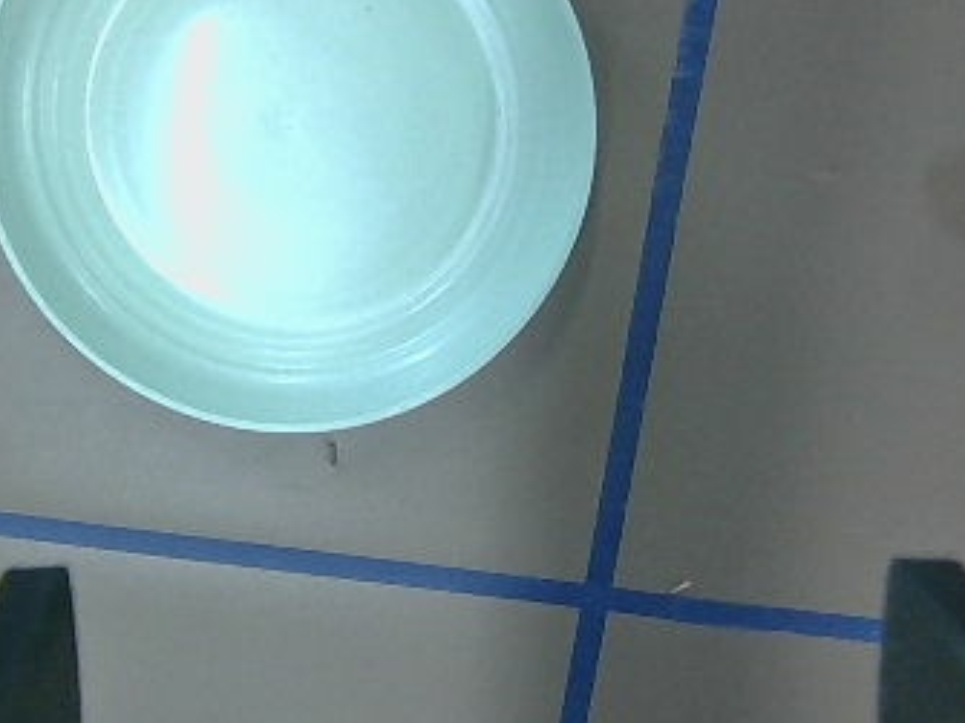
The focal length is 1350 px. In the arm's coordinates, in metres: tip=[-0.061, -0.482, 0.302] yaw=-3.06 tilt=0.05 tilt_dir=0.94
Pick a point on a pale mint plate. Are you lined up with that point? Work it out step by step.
Pale mint plate: pixel (283, 87)
Spot straight below the gripper: (462, 166)
Offset right in the picture ≈ -0.058 m
Offset up in the picture ≈ 0.027 m
Picture right, in the arm's axes = (cos(yaw), sin(yaw)) = (cos(-3.06), sin(-3.06)) = (-0.997, -0.082)
Picture up, in the arm's axes = (-sin(yaw), cos(yaw)) = (0.082, -0.997)
Move = offset right × picture right + offset up × picture up = -0.058 × (-0.997, -0.082) + 0.027 × (0.082, -0.997) = (0.060, -0.022) m
Target = tip + move = (-0.061, -0.482) + (0.060, -0.022) = (-0.001, -0.504) m
Distance to move = √(0.060² + (-0.022)²) = 0.064 m
Lined up (within 0.02 m)? 0.064 ≥ 0.02, so no
